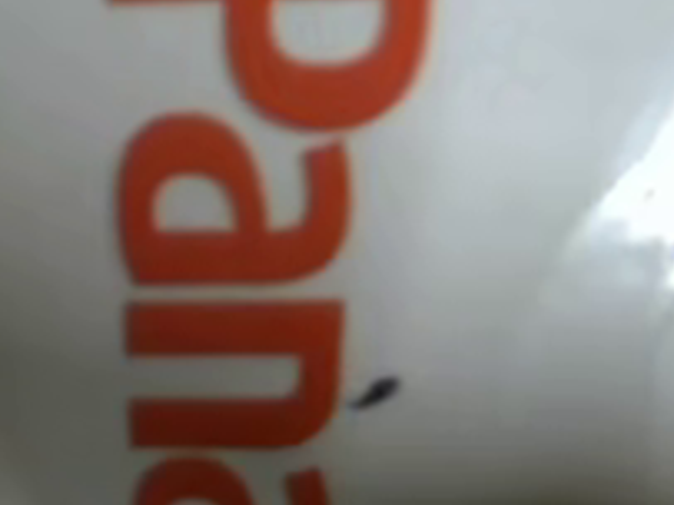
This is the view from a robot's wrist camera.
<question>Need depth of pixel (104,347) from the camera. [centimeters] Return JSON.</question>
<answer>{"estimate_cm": 5.2}</answer>
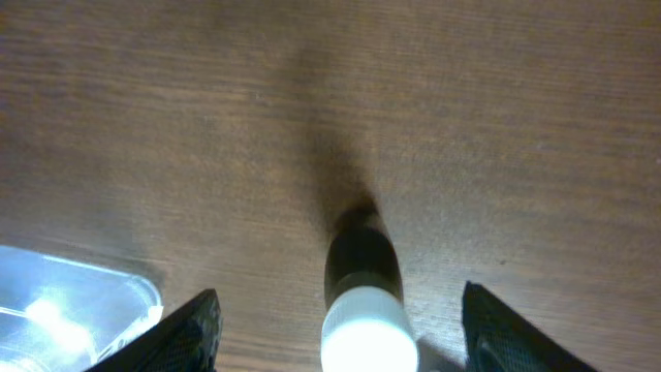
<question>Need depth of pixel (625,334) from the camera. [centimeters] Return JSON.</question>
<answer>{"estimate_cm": 21.3}</answer>
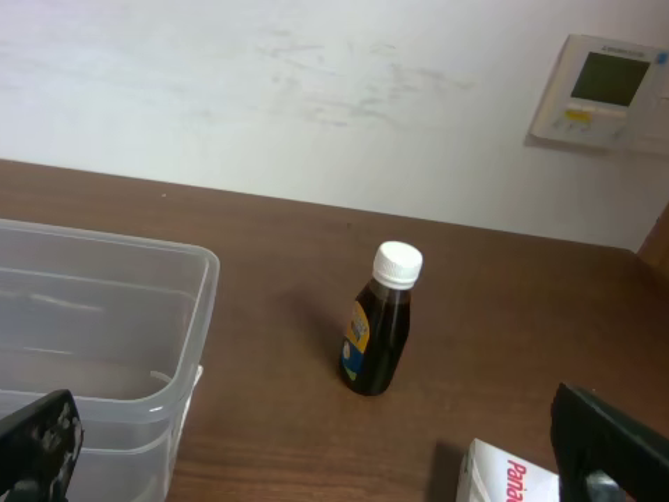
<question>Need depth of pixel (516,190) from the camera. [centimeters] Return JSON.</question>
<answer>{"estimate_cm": 67.7}</answer>
